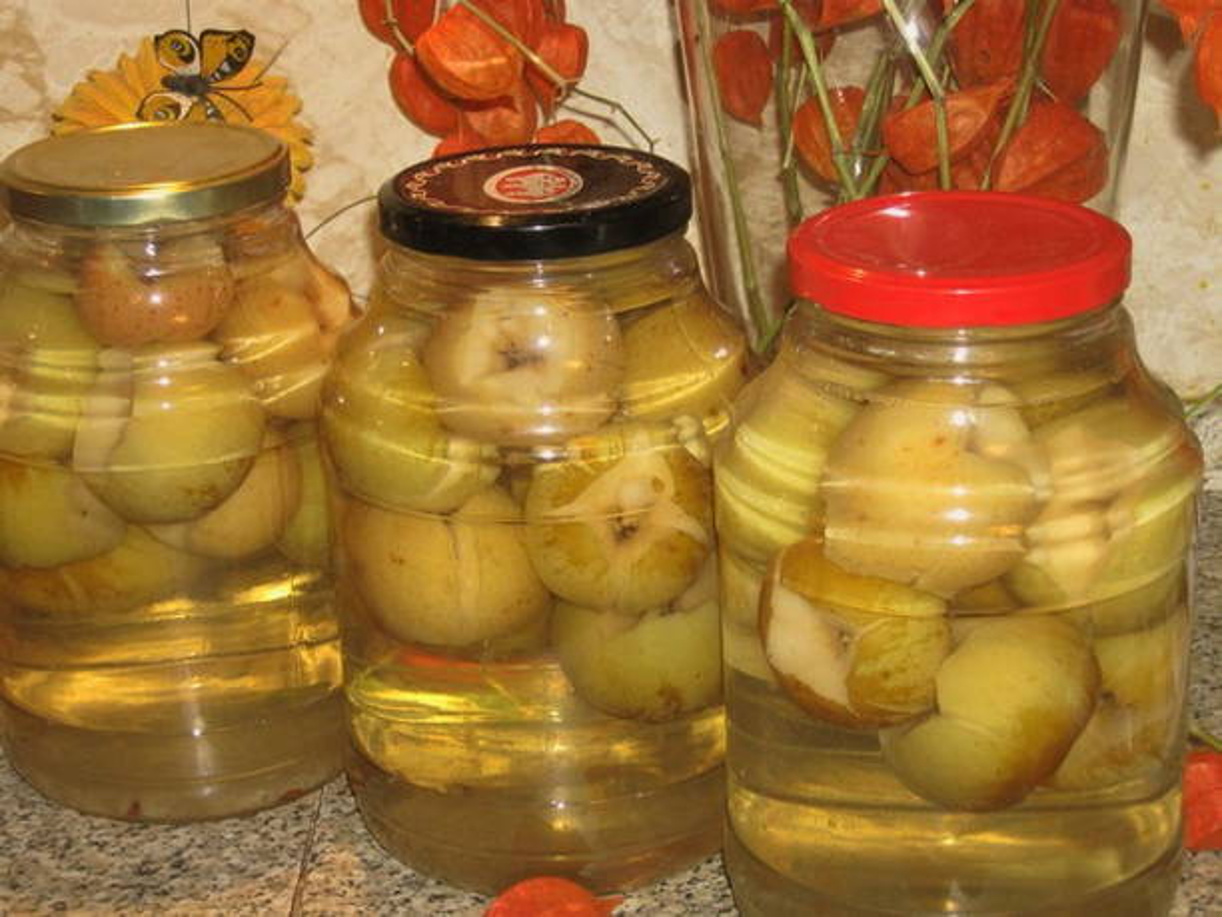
Relative to the camera, the black screw lid at <534, 204> sits at a depth of 40.4 in.
Measured from the camera, the jar neck at <965, 344> is 37.8 in away.
The black screw lid at <534, 204> lies at a distance from the red plastic lid at <957, 260> of about 5.7 in.
A string stretched from the three-liter jar at <534, 524> to the jar neck at <965, 344> would measure 6.3 in.
The distance from the point at <665, 218> to the point at <600, 208> is 1.0 in.
The three-liter jar at <534, 524> sits 40.9 in from the camera.
